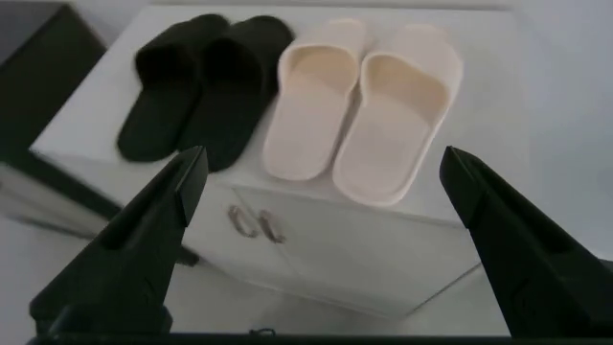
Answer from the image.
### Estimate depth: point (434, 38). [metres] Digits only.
0.361

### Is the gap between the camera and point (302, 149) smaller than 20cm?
no

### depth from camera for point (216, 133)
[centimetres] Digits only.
41.4

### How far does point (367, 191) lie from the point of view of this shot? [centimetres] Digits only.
33.3

